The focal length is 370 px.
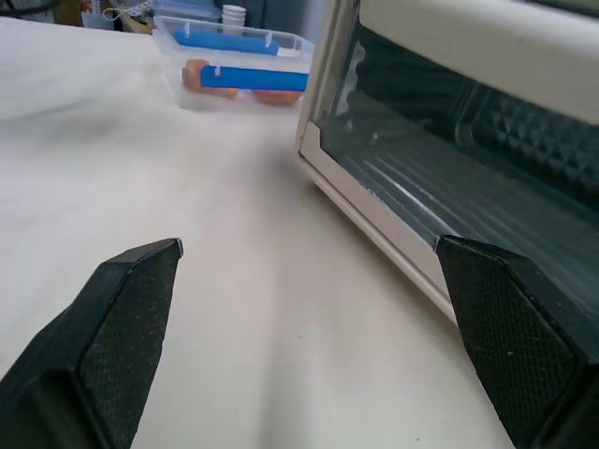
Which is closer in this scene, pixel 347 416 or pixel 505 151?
pixel 347 416

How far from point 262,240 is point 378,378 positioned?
12.2 cm

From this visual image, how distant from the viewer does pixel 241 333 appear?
0.661 ft

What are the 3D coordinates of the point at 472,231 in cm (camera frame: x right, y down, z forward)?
(12.3, 0.5, 25.6)

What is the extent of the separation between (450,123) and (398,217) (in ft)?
0.66

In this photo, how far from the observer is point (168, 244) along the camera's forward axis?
0.310 ft

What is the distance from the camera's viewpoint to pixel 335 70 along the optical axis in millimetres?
275

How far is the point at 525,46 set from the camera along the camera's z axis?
13.2 cm

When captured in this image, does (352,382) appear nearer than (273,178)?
Yes

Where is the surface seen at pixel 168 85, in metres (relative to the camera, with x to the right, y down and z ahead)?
(-0.154, -0.169, 0.447)

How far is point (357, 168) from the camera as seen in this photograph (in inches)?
11.79

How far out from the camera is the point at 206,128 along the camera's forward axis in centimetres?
38.5

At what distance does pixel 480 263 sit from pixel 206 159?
0.955 feet

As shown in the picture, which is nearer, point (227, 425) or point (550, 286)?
point (550, 286)

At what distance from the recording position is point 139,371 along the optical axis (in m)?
0.07

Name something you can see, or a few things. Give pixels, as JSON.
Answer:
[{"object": "clear food container", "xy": [239, 76]}]

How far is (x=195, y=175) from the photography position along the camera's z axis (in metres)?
0.31

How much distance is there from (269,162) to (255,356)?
209 mm
